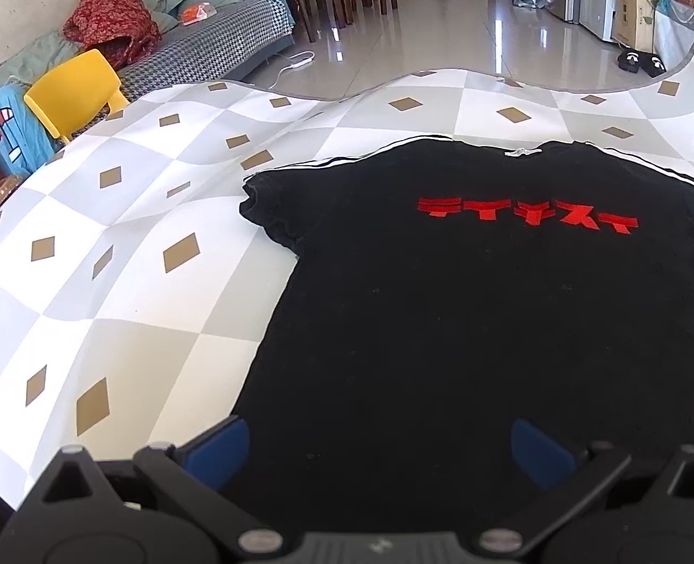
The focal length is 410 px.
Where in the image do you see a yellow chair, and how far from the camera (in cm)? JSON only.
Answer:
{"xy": [77, 92], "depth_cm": 75.5}

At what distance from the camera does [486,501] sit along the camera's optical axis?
0.197 metres

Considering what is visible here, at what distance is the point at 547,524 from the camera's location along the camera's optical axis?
0.186ft

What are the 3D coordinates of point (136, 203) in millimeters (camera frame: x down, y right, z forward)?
(-142, -365, 629)

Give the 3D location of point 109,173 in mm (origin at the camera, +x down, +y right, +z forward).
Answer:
(-213, -446, 650)

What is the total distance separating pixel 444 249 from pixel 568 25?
290.7cm

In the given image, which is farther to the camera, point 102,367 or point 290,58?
point 290,58

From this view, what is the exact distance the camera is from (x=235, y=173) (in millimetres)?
529

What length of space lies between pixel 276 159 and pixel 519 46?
6.807ft

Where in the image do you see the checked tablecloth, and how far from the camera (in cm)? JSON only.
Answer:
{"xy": [115, 255], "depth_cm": 47.8}

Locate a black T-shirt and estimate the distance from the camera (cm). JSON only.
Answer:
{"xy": [508, 321], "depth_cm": 27.8}

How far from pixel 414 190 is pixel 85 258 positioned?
1.612 feet

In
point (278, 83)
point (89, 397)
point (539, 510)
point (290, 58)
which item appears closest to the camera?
point (539, 510)

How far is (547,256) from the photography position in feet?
1.030

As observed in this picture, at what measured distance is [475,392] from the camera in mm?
246

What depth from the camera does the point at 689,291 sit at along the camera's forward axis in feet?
0.842

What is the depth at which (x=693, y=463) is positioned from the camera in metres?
0.062

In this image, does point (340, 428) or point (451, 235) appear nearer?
point (340, 428)

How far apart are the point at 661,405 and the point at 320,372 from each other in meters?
0.242

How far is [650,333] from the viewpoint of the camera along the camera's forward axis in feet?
0.798
